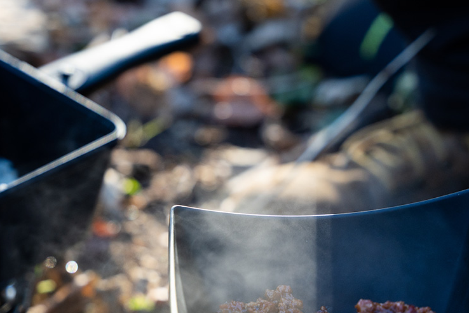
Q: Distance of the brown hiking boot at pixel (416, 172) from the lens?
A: 65.8 centimeters.
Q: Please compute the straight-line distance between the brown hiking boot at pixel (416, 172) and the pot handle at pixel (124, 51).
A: 23.6 centimeters.
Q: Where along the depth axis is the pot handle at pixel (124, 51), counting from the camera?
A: 55.0 centimeters.
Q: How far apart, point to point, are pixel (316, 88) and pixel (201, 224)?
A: 46.7 centimeters.
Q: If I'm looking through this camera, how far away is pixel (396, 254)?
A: 43.8 centimeters.
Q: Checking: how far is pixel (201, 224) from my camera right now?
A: 41.7 centimeters.
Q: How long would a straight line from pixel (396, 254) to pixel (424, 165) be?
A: 23.5 centimeters.
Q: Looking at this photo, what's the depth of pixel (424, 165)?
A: 66.0 centimeters.
